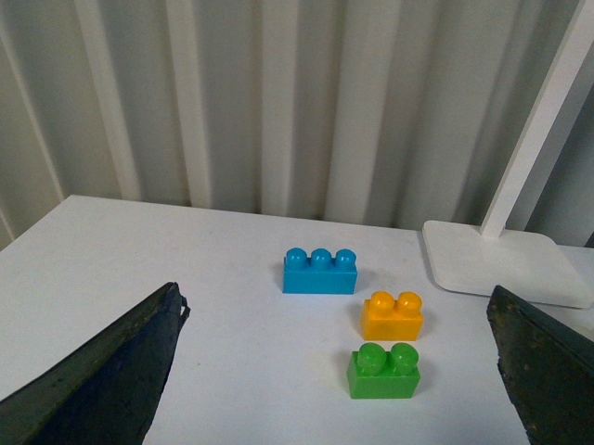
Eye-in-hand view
Looking at the yellow block, how wide is it (inches)? Tell me briefly.
Answer: The yellow block measures 2.8 in across.
